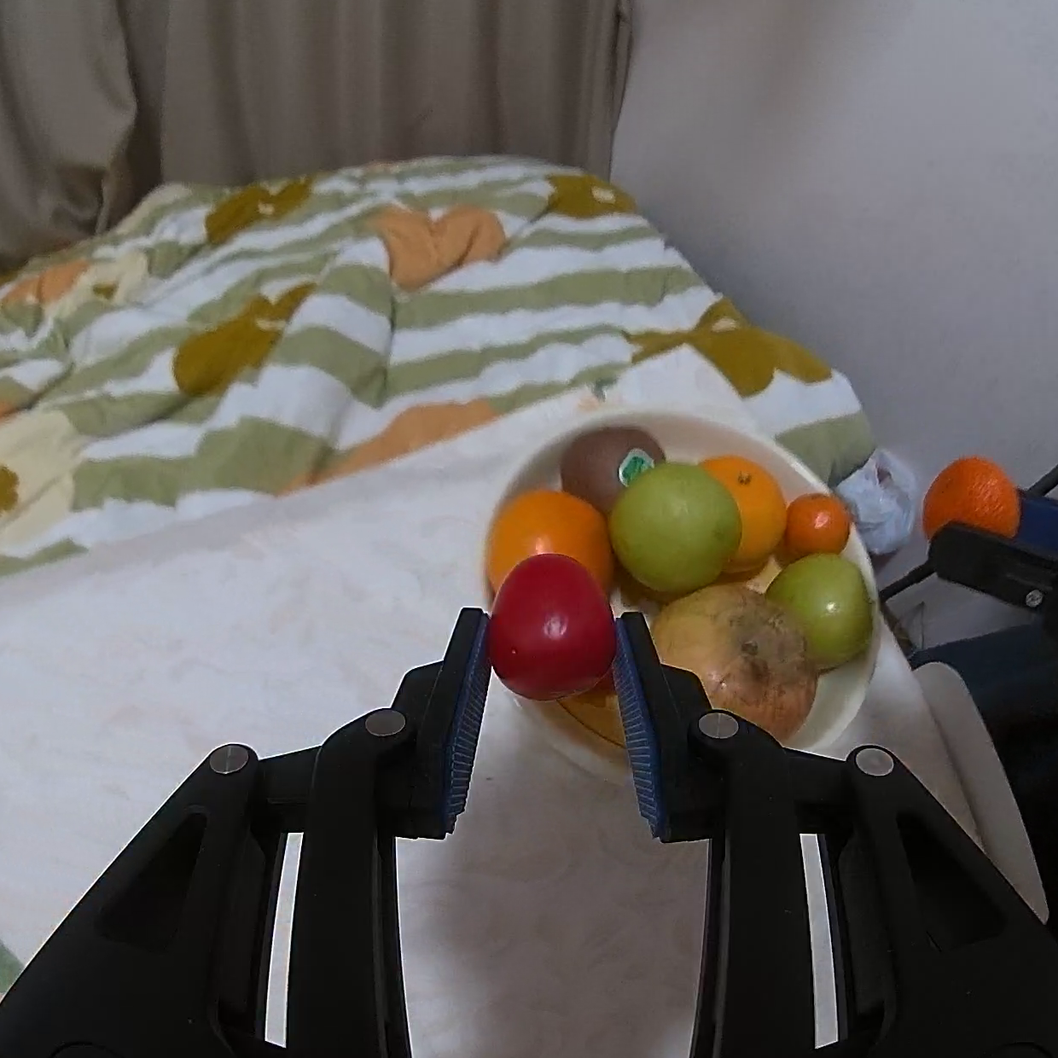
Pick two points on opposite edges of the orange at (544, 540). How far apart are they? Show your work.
Real span ≈ 4.8 cm
Opposite edges: (488, 540), (609, 540)
Apparent span = 609 - 488 = 121 px
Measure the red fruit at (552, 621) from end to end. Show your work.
Real span ≈ 3.4 cm
Opposite edges: (552, 554), (552, 700)
Apparent span = 700 - 554 = 146 px
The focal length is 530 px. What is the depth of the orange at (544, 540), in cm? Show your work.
Distance = focal length * real span / apparent span = 530 * 4.8 / 121 = 21.0 cm
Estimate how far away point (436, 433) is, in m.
0.477
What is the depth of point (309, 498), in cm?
27.0
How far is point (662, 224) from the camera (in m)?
1.043
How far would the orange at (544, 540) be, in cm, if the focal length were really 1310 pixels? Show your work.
Distance = focal length * real span / apparent span = 1310 * 4.8 / 121 = 52.0 cm
